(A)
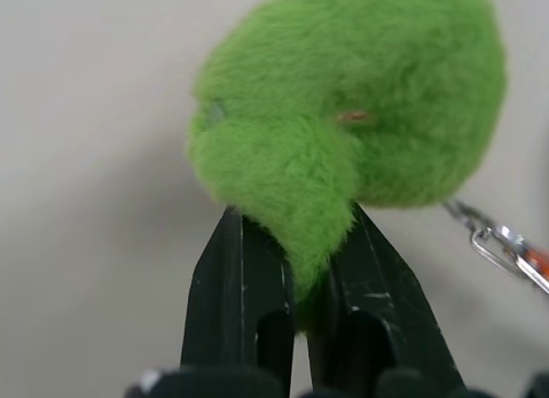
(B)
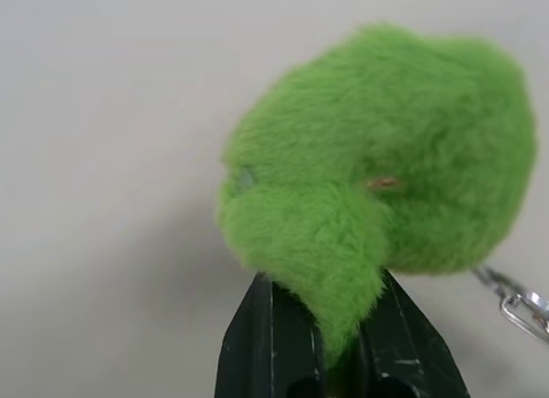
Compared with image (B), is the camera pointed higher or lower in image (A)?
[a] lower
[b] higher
[a]
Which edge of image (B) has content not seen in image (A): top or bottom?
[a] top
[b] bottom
[a]
